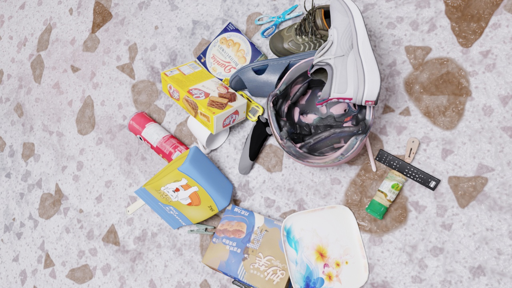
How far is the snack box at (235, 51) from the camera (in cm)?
100.3
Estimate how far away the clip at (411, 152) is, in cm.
82.0
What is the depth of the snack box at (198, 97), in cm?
95.8
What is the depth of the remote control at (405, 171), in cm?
81.4
